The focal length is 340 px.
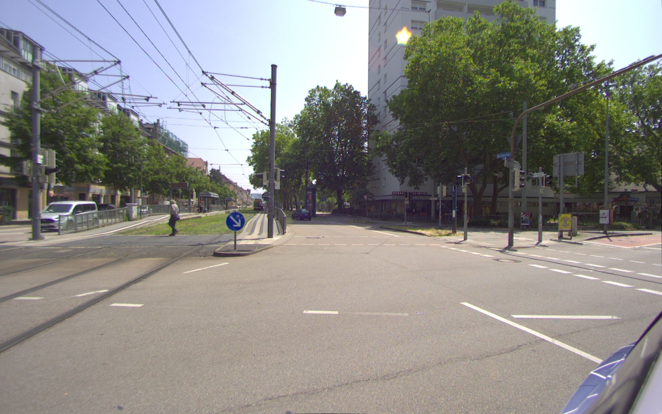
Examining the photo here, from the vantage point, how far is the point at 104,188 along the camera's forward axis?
5204 cm

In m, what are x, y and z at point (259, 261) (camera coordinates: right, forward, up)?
(-1.79, 9.09, -1.49)

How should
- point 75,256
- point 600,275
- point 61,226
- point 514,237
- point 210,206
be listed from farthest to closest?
1. point 210,206
2. point 61,226
3. point 514,237
4. point 75,256
5. point 600,275

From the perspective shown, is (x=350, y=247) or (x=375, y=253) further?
(x=350, y=247)

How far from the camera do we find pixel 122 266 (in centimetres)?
834

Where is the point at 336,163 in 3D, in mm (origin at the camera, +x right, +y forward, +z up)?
(1801, 60365, 6661)

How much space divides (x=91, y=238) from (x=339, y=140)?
4614 cm

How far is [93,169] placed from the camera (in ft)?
105

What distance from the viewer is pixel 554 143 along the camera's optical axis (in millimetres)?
25815

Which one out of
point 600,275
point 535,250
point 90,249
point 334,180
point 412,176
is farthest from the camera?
point 334,180

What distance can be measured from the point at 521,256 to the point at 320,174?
1811 inches

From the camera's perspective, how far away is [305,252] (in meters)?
11.0

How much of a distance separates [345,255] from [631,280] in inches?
265

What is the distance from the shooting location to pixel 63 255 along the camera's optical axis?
10223 mm

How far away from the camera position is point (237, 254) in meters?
10.1

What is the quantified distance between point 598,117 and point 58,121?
46046mm

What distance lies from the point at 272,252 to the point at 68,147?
2932 centimetres

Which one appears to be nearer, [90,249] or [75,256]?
[75,256]

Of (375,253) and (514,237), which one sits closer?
(375,253)

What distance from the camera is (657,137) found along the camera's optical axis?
44.2 m

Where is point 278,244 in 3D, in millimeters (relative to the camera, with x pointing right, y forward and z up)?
(-1878, 13240, -1531)

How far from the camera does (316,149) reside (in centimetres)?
5372

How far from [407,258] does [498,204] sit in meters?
48.5
